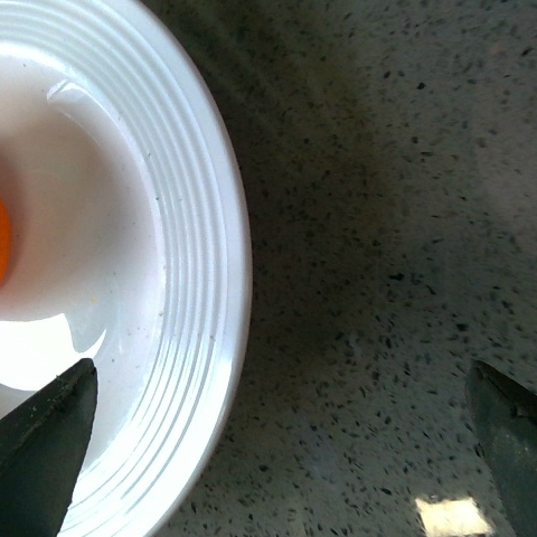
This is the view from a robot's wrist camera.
Q: If you stood in front of the camera facing into its lens, which hand would be on the side of the plate at (74, 101): left or right?
[a] left
[b] right
A: b
Q: When adding a border on one side to centre the plate at (74, 101), which side gets the border, left or right?
[a] left
[b] right
A: a
